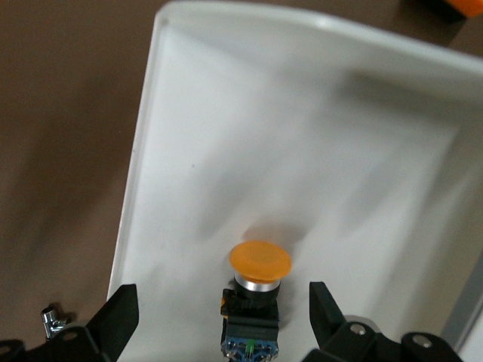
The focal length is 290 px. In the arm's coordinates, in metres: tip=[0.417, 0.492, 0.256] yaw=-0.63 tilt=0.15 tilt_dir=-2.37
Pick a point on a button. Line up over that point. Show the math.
Button: at (256, 289)
Where the gripper would land: (227, 261)
Offset right in the image ≈ 0.019 m
Offset up in the image ≈ -0.014 m
Image right, in the arm's axes = (cos(yaw), sin(yaw)) = (cos(-0.63), sin(-0.63)) = (0.808, -0.589)
Image up, in the arm's axes = (-sin(yaw), cos(yaw)) = (0.589, 0.808)
Move = offset right × image right + offset up × image up = 0.019 × (0.808, -0.589) + (-0.014) × (0.589, 0.808) = (0.007, -0.023) m
Goal = tip + move = (0.417, 0.492) + (0.007, -0.023) = (0.424, 0.469) m
Distance to move = √(0.007² + (-0.023)²) = 0.024 m
Lined up before moving (within 0.02 m)? 0.024 ≥ 0.02, so no
